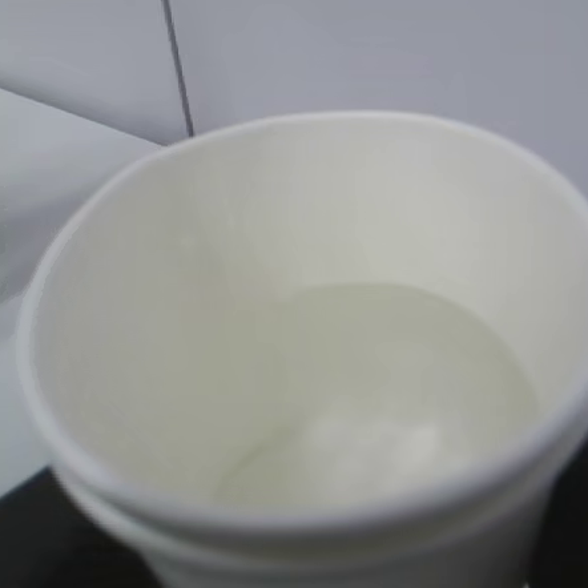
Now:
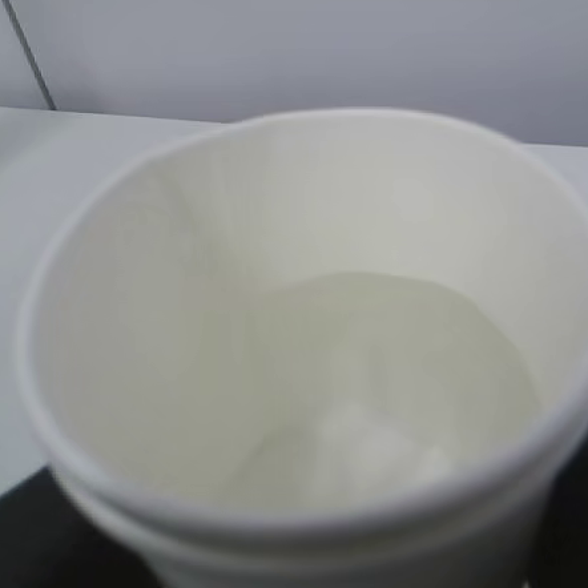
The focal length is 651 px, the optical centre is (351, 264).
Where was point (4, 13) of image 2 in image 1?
[171, 71]
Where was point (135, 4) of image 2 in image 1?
[291, 96]
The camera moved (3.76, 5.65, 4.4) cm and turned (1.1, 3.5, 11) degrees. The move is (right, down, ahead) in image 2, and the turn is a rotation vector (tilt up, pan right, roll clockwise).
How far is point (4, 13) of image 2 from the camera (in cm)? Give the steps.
Match in image 1: (171, 71)
Lens distortion: small
Without the rotation = (171, 71) rotated by (-1.1, -3.5, -11) degrees = (95, 123)
Disparity in y = 123 - 13 = 110 px
Pixels from centre = 123 - 264 = -141 px
Depth = (focal length × move down - pixels from centre × move ahead) / disparity = (651 × 5.65 - (-141) × 4.4) / 110 = (3678.15 - (-620.4)) / 110 = 4298.55 / 110 = 39.1 cm
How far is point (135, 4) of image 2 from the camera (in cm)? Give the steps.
Match in image 1: (291, 96)
Lens distortion: small
Without the rotation = (291, 96) rotated by (-1.1, -3.5, -11) degrees = (221, 126)
Disparity in y = 126 - 4 = 122 px
Pixels from centre = 126 - 264 = -138 px
Depth = (focal length × move down - pixels from centre × move ahead) / disparity = (651 × 5.65 - (-138) × 4.4) / 122 = (3678.15 - (-607.2)) / 122 = 4285.35 / 122 = 35.1 cm
